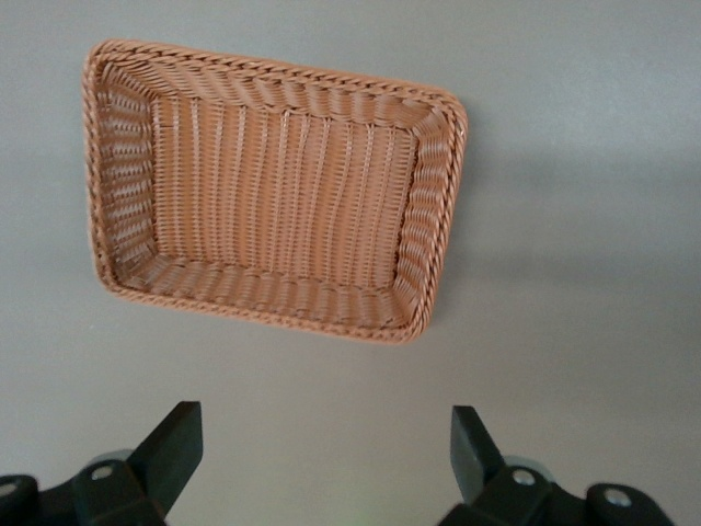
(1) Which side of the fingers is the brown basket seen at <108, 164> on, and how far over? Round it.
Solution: 9 inches to the left.
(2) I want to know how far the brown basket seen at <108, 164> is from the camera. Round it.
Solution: Around 16 inches.
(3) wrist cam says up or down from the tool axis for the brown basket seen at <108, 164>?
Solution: Up.
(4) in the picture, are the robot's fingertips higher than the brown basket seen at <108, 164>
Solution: No.
